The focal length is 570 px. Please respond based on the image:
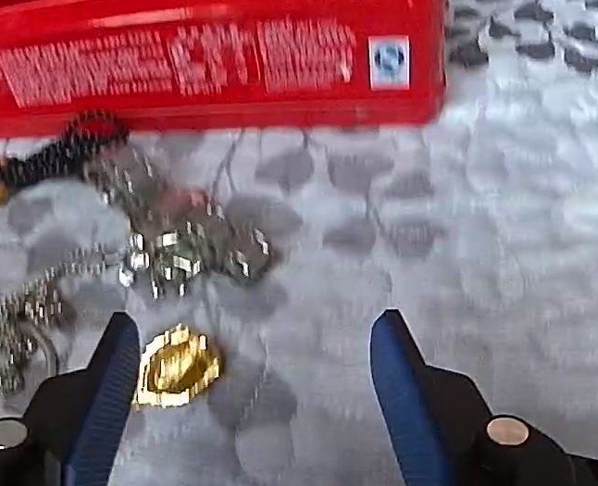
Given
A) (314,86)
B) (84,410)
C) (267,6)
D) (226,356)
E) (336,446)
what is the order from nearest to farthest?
(84,410), (336,446), (226,356), (267,6), (314,86)

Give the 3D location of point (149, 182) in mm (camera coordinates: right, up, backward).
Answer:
(-54, 21, -199)

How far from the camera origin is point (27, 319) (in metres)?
0.178

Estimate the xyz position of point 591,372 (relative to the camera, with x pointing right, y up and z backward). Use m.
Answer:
(0.083, -0.039, -0.145)

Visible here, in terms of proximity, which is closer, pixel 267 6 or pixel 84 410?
pixel 84 410

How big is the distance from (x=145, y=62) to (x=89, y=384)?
0.156m

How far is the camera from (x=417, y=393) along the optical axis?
0.092m

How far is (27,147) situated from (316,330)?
0.169 metres

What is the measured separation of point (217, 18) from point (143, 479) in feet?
0.509

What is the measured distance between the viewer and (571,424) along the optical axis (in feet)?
0.446

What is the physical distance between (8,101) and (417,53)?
180mm

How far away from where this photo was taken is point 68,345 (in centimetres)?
17.1

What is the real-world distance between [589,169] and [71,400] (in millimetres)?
191

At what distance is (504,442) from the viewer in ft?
0.251

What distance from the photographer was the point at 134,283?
0.610 ft

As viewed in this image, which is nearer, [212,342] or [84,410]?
[84,410]

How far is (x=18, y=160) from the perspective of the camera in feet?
0.711

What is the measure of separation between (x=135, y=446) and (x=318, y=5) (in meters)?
0.154

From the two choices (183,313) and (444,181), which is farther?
(444,181)

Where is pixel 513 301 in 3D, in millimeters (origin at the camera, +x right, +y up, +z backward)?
(65, -19, -164)

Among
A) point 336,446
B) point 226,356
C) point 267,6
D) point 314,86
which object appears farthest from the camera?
point 314,86

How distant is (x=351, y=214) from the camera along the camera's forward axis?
196 mm

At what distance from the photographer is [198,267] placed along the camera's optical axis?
185mm
